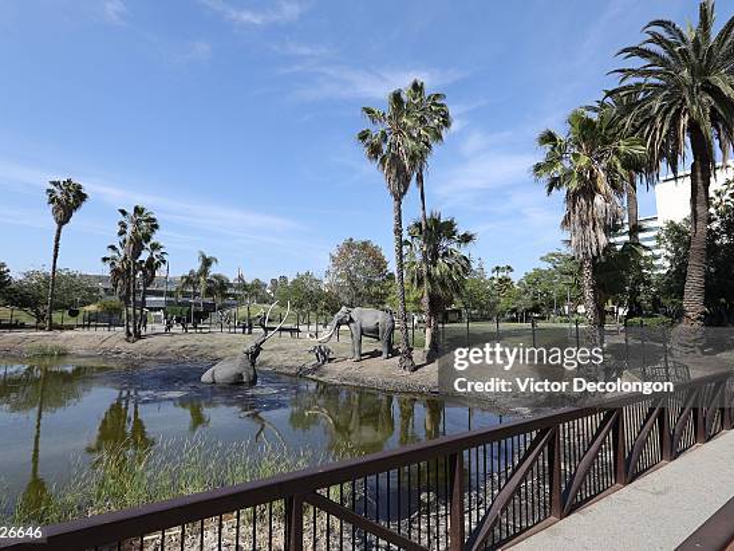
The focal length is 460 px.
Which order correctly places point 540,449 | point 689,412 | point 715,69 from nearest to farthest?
1. point 540,449
2. point 689,412
3. point 715,69

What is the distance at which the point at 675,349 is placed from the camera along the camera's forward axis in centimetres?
1556

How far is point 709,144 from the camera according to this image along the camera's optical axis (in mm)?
16057

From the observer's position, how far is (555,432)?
484cm

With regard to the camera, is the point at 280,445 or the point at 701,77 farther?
the point at 701,77

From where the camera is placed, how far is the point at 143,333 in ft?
123

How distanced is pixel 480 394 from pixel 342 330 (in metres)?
21.3

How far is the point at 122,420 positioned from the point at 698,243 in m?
20.2

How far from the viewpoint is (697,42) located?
616 inches

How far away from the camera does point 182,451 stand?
35.4 feet

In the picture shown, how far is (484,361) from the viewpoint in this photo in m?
20.7

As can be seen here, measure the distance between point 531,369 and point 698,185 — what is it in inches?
360

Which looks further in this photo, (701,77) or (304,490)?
(701,77)

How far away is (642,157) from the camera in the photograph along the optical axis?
1596 centimetres

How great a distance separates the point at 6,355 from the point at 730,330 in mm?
42324

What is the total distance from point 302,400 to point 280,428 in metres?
4.26

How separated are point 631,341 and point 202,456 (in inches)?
720

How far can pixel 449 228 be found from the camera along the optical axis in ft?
75.5

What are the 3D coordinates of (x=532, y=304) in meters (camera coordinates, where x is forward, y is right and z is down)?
(67.71, 24.23, 4.32)

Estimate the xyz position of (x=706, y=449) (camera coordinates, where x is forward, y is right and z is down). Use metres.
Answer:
(7.76, 5.69, 2.92)

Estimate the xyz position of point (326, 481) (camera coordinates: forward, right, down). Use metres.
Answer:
(2.86, -0.25, 1.28)

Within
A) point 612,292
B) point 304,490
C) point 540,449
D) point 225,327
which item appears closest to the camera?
point 304,490

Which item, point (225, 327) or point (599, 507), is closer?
point (599, 507)
